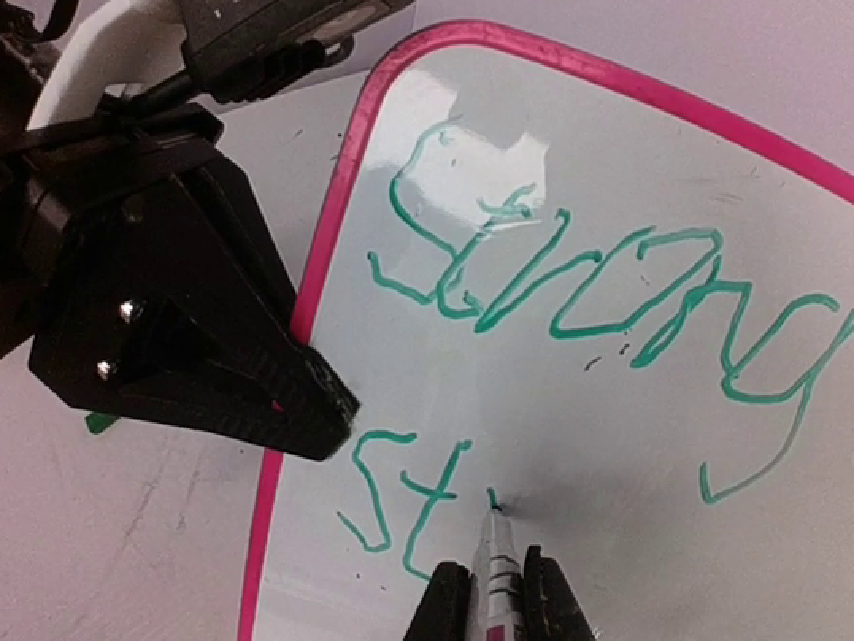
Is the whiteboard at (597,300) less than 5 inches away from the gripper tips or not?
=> Yes
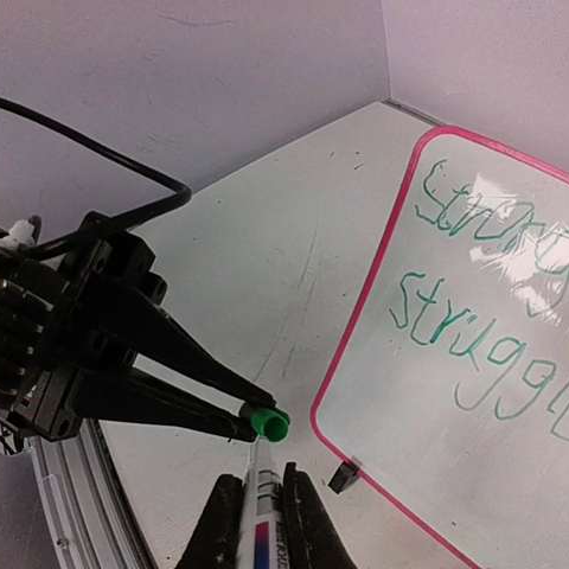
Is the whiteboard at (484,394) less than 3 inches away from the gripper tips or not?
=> No
